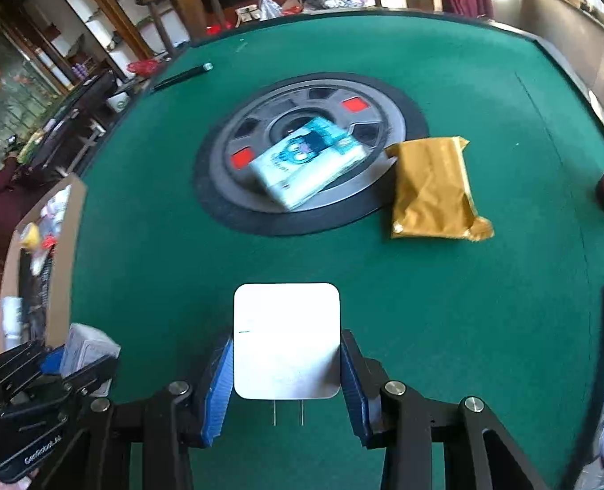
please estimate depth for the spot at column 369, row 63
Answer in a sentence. The distance between the lens and the spot at column 369, row 63 is 0.29 m.
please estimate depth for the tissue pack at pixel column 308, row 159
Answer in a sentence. The distance between the lens and the tissue pack at pixel column 308, row 159 is 0.21 m.
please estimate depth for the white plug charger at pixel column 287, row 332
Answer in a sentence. The distance between the lens and the white plug charger at pixel column 287, row 332 is 0.10 m.
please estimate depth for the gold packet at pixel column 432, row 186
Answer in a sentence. The distance between the lens and the gold packet at pixel column 432, row 186 is 0.16 m.
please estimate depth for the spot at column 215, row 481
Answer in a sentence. The distance between the lens and the spot at column 215, row 481 is 0.13 m.
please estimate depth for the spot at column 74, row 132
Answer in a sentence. The distance between the lens and the spot at column 74, row 132 is 1.15 m.
